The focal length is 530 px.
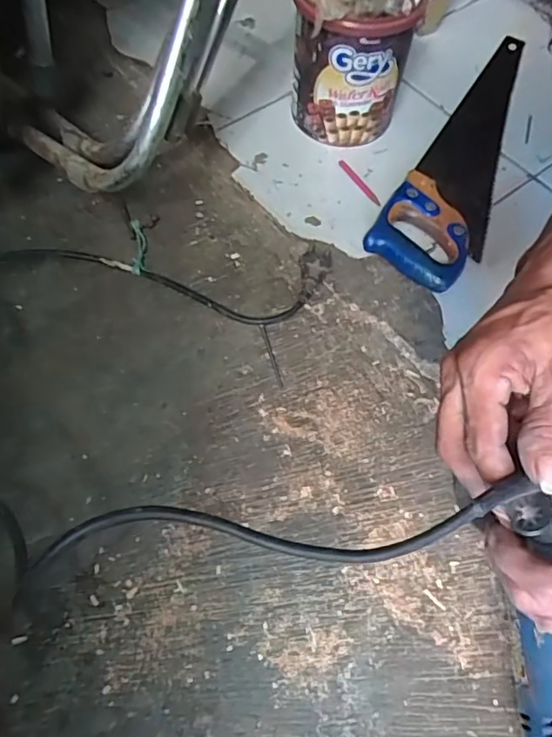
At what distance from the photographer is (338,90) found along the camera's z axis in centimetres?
59.4

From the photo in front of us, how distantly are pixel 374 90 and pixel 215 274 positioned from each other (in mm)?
277

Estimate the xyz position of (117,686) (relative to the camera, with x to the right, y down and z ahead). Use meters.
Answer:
(-0.119, 0.240, 0.400)

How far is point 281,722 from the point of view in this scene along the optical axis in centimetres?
39.7

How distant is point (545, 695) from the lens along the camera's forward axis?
346mm

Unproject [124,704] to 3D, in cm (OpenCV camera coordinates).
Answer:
(-11.3, 25.1, 39.5)

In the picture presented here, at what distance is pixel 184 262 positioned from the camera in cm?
58.1

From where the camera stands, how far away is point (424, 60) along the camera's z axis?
2.426 feet

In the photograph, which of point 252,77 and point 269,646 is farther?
point 252,77

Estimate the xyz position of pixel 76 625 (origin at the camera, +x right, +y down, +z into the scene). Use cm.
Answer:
(-15.7, 20.2, 41.7)

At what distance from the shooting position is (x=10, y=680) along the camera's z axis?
0.395 m

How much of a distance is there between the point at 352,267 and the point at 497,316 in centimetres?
29.3

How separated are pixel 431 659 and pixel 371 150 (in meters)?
0.556

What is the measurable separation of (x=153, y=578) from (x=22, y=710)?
4.92 inches

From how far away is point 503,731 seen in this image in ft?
1.310

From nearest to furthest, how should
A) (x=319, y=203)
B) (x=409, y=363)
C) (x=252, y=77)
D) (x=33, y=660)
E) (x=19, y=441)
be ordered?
(x=33, y=660), (x=19, y=441), (x=409, y=363), (x=319, y=203), (x=252, y=77)

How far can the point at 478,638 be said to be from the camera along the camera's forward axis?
428 mm

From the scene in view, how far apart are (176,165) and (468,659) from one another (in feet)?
1.968

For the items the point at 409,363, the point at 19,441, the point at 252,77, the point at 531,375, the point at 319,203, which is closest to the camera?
the point at 531,375

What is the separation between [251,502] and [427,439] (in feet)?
0.583

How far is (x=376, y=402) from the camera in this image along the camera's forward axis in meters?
0.518

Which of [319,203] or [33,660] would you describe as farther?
[319,203]

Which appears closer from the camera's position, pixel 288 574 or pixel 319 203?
pixel 288 574
